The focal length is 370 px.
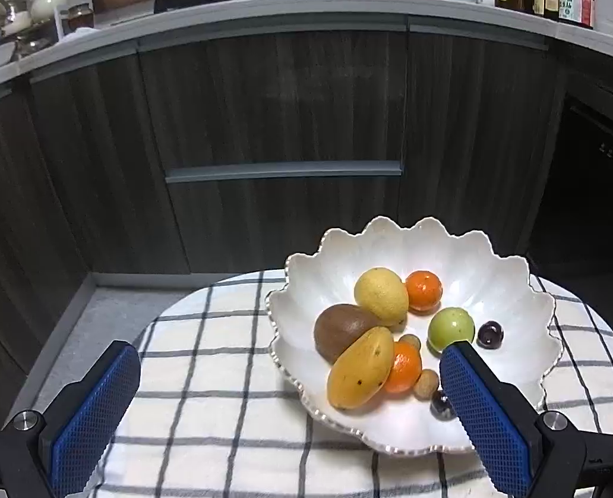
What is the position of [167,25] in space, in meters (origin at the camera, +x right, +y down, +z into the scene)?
(-0.290, -0.471, 0.627)

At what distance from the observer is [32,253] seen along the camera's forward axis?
805mm

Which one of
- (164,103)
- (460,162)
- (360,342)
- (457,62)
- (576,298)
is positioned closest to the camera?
(360,342)

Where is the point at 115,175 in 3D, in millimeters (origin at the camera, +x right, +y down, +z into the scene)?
(-508, -196, 865)

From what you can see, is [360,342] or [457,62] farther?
[457,62]

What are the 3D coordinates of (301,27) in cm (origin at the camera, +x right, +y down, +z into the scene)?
(-0.6, -45.4, 65.3)

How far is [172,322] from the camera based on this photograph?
1.338ft

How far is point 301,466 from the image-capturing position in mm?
272

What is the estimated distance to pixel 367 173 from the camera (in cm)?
85.3

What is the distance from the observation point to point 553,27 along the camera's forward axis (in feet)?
1.885

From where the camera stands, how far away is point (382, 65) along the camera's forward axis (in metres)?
0.698

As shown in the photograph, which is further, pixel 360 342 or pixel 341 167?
pixel 341 167

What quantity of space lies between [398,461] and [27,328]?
979 millimetres

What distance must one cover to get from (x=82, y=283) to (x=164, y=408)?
958 millimetres

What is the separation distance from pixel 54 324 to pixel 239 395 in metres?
0.899

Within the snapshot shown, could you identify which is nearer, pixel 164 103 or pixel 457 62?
pixel 457 62

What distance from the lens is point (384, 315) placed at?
1.163 feet

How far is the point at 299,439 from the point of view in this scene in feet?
0.965

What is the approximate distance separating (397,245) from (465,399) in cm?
35.0

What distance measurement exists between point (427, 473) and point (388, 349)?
0.396ft

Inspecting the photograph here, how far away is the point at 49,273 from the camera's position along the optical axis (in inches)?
34.72

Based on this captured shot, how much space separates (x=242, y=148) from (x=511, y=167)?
684 millimetres

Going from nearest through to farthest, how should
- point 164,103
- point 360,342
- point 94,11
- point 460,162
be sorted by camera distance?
point 360,342
point 164,103
point 460,162
point 94,11
